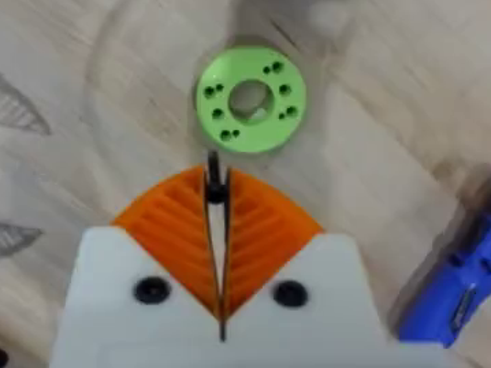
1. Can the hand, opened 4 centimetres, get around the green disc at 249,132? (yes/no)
No.
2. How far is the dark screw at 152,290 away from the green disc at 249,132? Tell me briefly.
Roughly 28.2 centimetres in a straight line.
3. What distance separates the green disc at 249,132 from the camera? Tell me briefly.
Somewhere near 41.2 centimetres.
